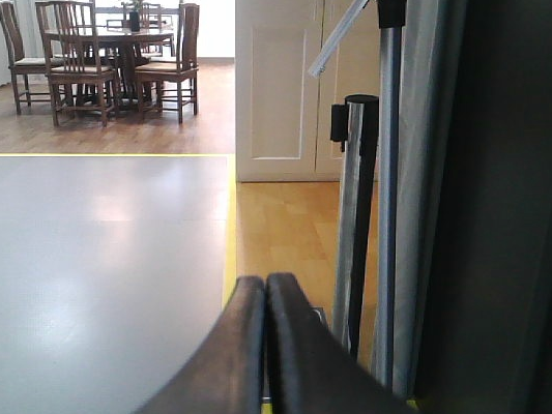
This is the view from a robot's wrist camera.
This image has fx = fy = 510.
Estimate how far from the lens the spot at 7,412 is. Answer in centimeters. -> About 136.1cm
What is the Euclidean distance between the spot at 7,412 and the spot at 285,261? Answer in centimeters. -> About 118.0cm
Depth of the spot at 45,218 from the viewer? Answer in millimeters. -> About 2623mm
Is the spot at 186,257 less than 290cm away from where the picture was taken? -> Yes
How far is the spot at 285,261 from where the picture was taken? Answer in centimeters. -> About 222.3cm
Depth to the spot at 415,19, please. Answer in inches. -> About 39.4in
